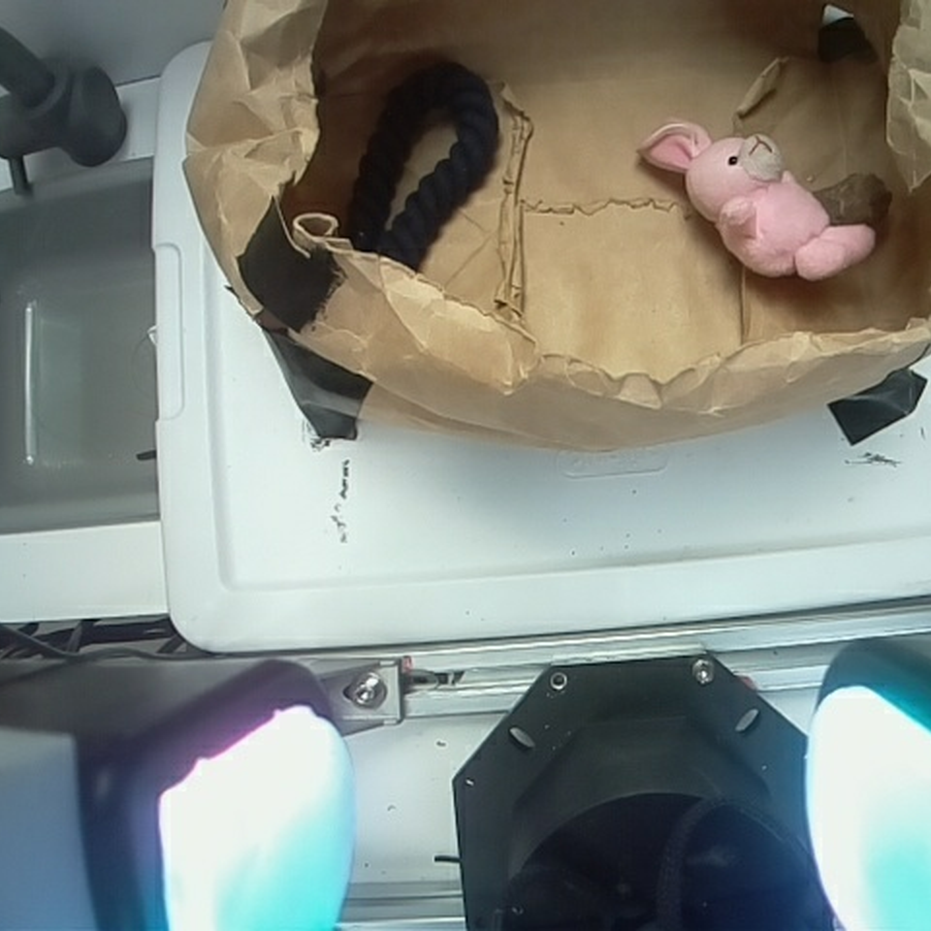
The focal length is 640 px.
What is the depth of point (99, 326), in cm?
34.8
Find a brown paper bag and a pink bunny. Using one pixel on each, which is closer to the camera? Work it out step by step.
Brown paper bag: at (578, 315), depth ≈ 28.3 cm
Pink bunny: at (772, 224), depth ≈ 24.6 cm
Comparison: 24.6 < 28.3
Closer to the camera: pink bunny
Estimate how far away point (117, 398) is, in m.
0.347
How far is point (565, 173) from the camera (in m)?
0.288
